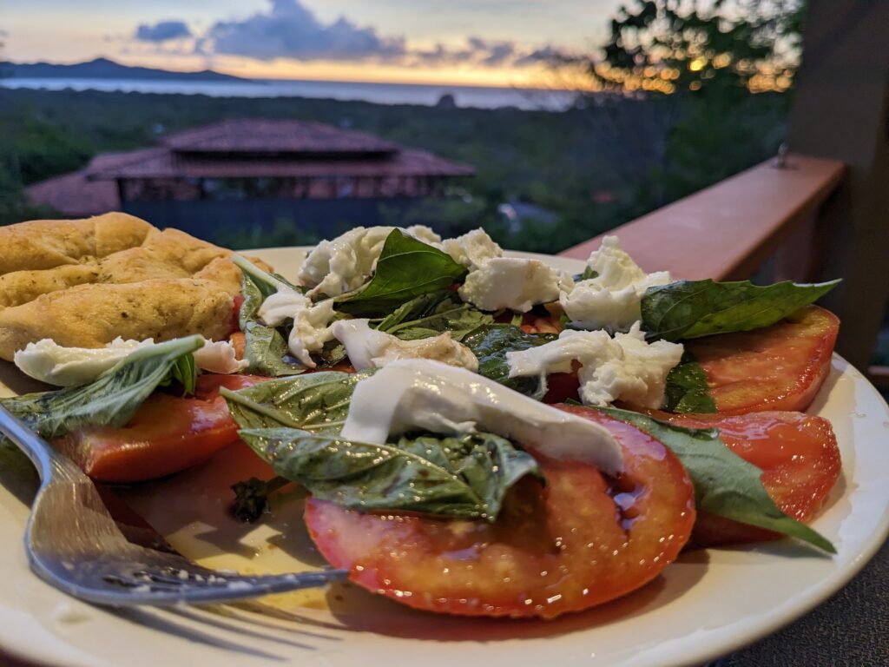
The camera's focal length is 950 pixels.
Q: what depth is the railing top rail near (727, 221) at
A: Its depth is about 990 millimetres.
